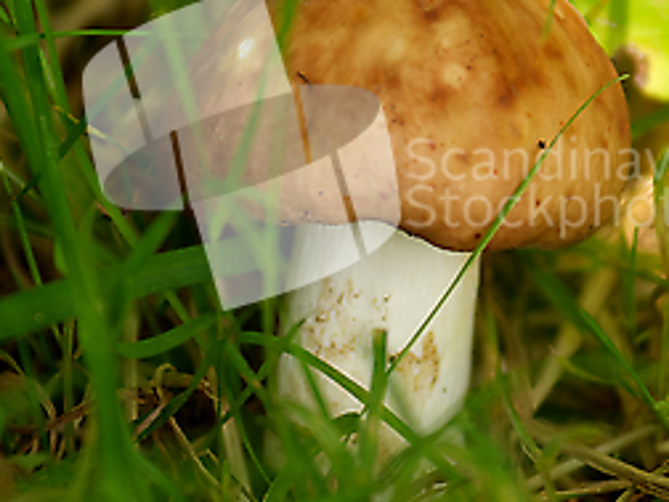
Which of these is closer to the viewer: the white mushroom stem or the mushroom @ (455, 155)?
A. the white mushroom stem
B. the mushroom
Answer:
B
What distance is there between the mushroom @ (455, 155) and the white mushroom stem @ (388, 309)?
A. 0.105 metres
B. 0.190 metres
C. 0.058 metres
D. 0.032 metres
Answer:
D
